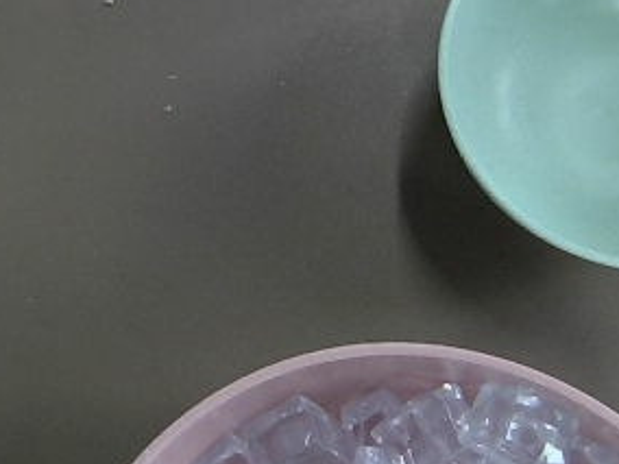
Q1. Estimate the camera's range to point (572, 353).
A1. Approximately 39.1 cm.

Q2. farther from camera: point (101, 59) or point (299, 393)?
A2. Point (101, 59).

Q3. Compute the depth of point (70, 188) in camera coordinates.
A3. Approximately 39.5 cm.

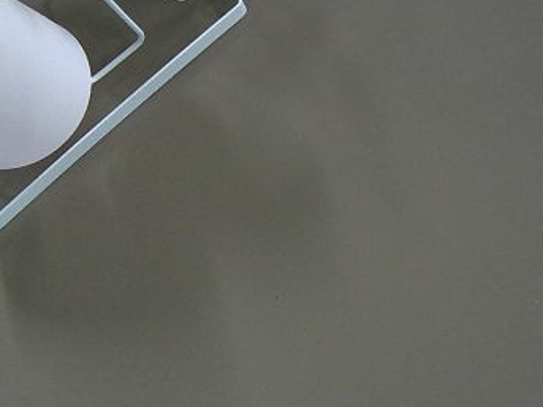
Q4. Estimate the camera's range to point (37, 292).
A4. Approximately 43.0 cm.

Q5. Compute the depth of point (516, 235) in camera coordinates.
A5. Approximately 38.9 cm.

